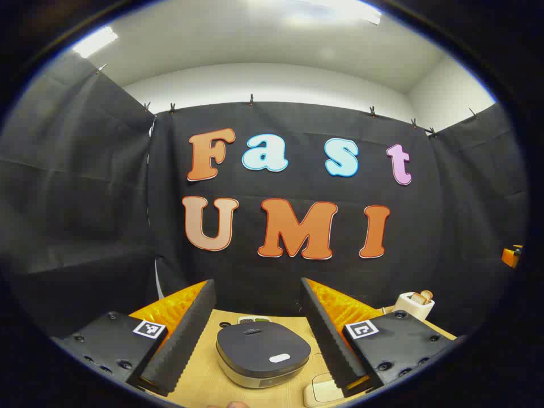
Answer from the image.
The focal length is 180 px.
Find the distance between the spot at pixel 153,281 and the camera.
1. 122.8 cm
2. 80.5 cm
2. 80.5 cm
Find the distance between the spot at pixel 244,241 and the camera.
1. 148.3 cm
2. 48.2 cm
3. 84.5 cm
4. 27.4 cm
3. 84.5 cm
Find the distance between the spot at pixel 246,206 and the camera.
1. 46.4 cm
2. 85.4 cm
2. 85.4 cm
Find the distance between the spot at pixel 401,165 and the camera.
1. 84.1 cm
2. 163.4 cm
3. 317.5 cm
1. 84.1 cm
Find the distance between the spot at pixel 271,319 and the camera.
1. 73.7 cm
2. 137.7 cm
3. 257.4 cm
1. 73.7 cm
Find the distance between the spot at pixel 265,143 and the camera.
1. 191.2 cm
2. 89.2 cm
2. 89.2 cm
